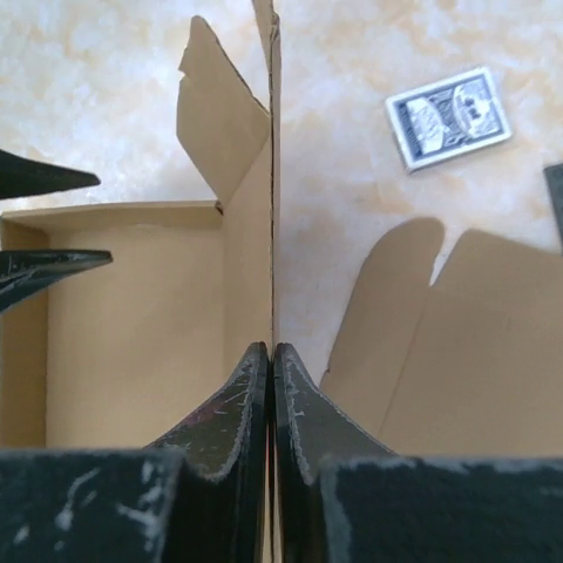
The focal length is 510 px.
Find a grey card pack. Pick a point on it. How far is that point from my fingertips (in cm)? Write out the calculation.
Where the fingertips would meet: at (273, 355), depth ≈ 14.9 cm
Grey card pack: at (446, 114), depth ≈ 42.4 cm
Ahead = object depth − fingertip depth = 42.4 − 14.9 = 27.5 cm
Right of the fingertips ≈ 13.8 cm
Down from the fingertips ≈ -16.4 cm
Distance = √(ahead² + right² + down²) = √(27.5² + 13.8² + (-16.4)²) = 34.9 cm
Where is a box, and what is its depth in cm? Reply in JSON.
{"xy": [492, 363], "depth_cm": 42.4}
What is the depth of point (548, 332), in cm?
41.9
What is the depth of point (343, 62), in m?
0.451
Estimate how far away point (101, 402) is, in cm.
43.5
